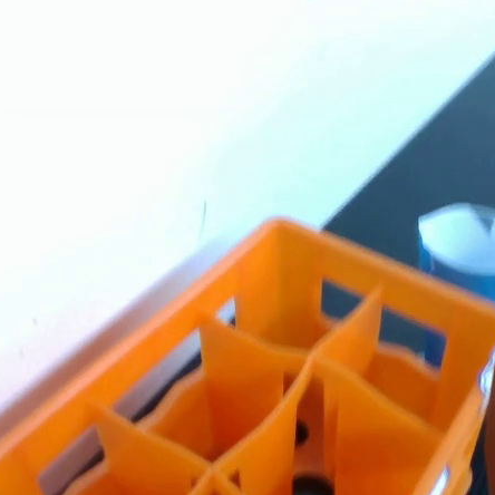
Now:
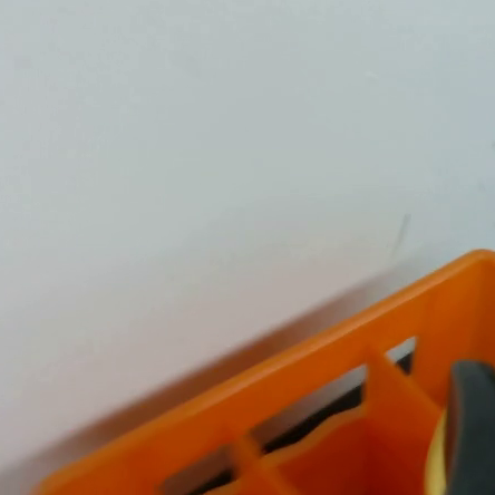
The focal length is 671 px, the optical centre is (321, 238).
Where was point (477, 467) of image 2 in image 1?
on the gripper
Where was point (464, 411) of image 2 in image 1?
on the gripper
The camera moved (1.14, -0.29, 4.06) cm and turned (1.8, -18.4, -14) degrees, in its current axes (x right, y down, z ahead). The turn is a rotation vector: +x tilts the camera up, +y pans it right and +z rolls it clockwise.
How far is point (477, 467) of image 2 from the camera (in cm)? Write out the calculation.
Same point in image 1: it moves with the camera, so can't triangulate
Depth by eye ≈ 7.8 cm
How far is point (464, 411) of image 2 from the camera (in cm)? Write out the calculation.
Same point in image 1: it moves with the camera, so can't triangulate
Depth by eye ≈ 9.2 cm
